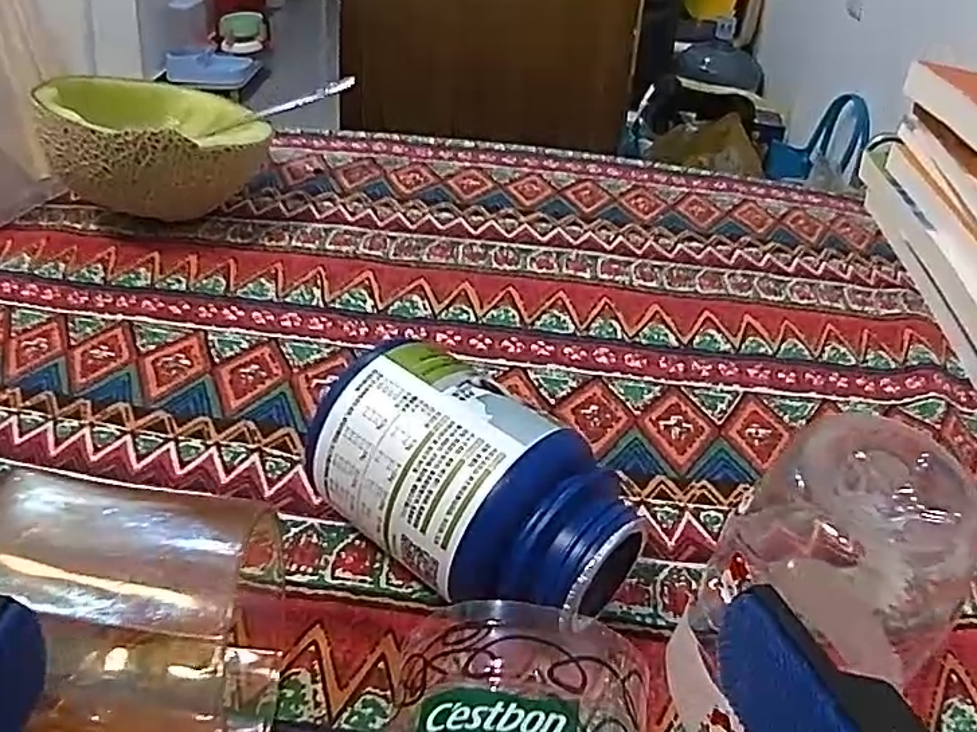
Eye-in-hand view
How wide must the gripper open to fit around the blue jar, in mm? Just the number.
58
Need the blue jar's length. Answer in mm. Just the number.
103
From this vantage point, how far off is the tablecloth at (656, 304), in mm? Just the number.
393
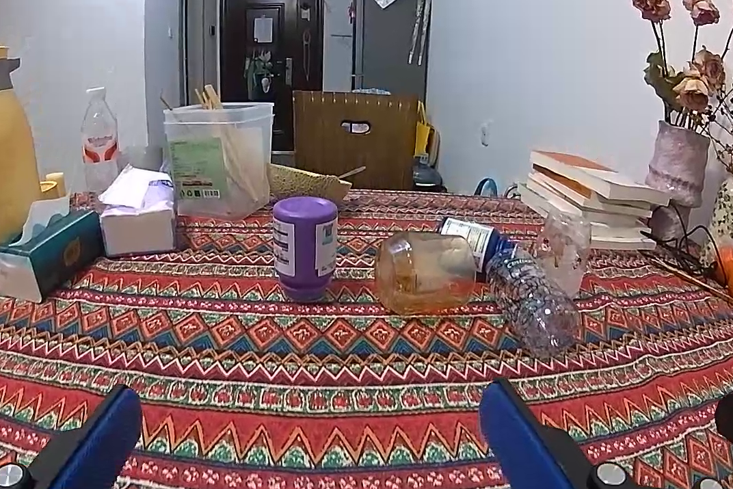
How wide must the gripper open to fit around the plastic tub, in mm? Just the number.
162
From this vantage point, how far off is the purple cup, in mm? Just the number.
393
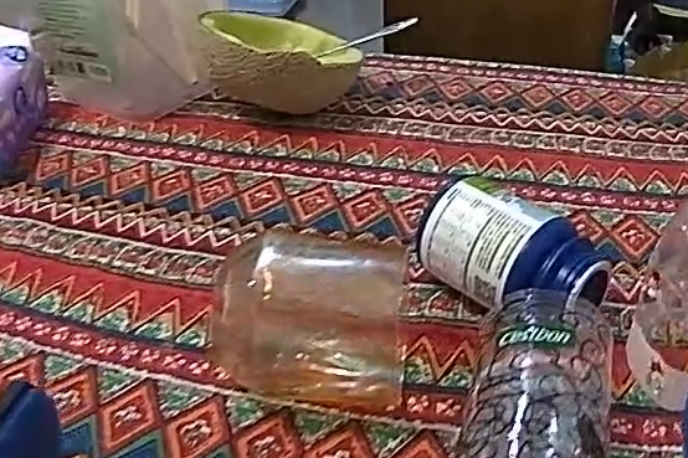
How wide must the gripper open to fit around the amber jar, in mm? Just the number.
82
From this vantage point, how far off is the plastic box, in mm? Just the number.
579
